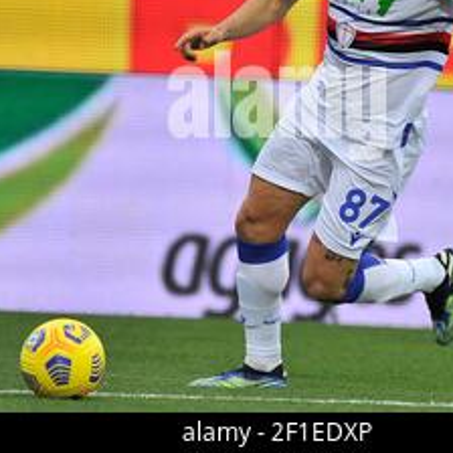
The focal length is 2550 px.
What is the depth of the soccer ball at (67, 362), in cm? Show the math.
Endpoints: (19, 357), (106, 357)
Physical span: about 30.9 cm
Span in pixels = 106 - 19 = 87 px
Distance from the camera = focal length * physical span / span in pixels = 2550 * 30.9 / 87 = 905.7 cm
